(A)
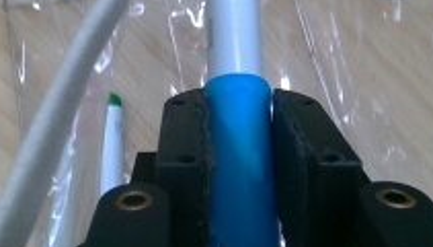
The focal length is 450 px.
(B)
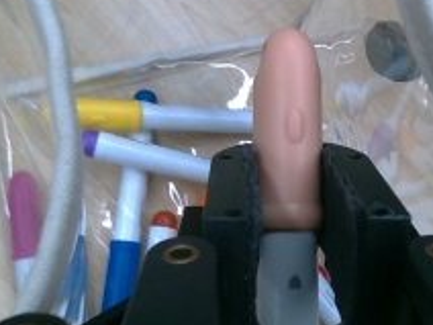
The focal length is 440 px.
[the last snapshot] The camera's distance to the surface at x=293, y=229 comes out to 3.7 inches.
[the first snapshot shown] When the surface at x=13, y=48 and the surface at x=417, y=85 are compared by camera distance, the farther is the surface at x=417, y=85.
